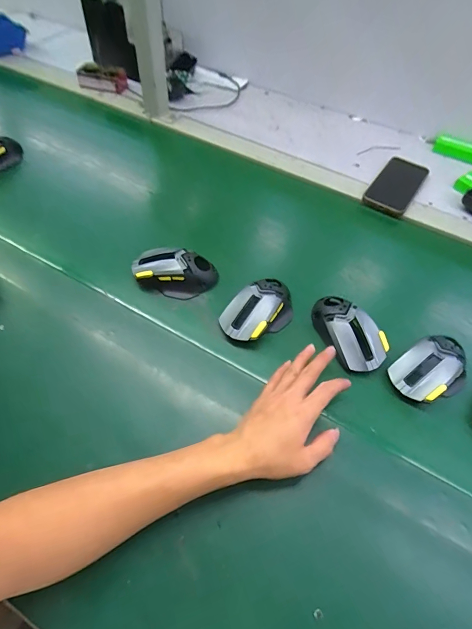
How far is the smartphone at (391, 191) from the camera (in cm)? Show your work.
Edges: (410, 162), (379, 211)
Actual size across the line of sight: about 10.6 cm
Apparent size = sqrt((410 - 379)^2 + (211 - 162)^2) = 58 px
Focal length: about 360 px
Distance = focal length * actual size / apparent size = 360 * 10.6 / 58 = 65.8 cm
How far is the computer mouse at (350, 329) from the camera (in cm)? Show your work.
Edges: (323, 297), (377, 369)
Actual size across the line of sight: about 11.9 cm
Apparent size = sqrt((377 - 323)^2 + (369 - 297)^2) = 90 px
Distance = focal length * actual size / apparent size = 360 * 11.9 / 90 = 47.6 cm
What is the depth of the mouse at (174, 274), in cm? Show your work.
Edges: (135, 260), (214, 286)
Actual size across the line of sight: about 12.2 cm
Apparent size = sqrt((214 - 135)^2 + (286 - 260)^2) = 83 px
Distance = focal length * actual size / apparent size = 360 * 12.2 / 83 = 52.9 cm
